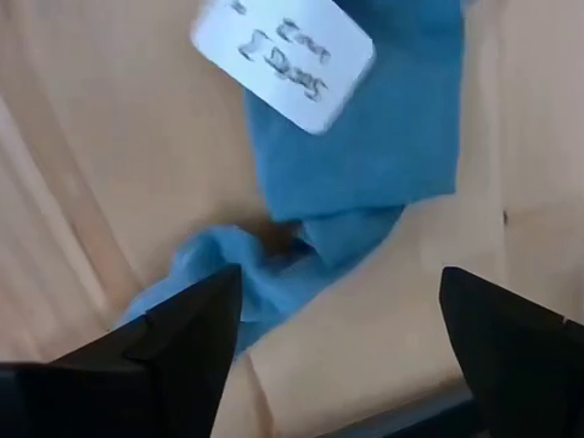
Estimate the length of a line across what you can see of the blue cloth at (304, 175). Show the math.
True size ≈ 6.8 cm
Edges: (247, 118), (375, 245)
Apparent size = √((375 − 247)² + (245 − 118)²) = 180 px
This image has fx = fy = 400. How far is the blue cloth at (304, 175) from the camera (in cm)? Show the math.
Distance from the camera = focal length × true size / apparent size = 400 × 6.8 / 180 = 15.1 cm
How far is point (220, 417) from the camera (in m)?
0.20
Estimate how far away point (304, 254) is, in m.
0.15
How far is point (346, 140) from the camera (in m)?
0.14
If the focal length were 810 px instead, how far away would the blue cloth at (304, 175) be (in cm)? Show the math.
Distance from the camera = focal length × true size / apparent size = 810 × 6.8 / 180 = 30.6 cm
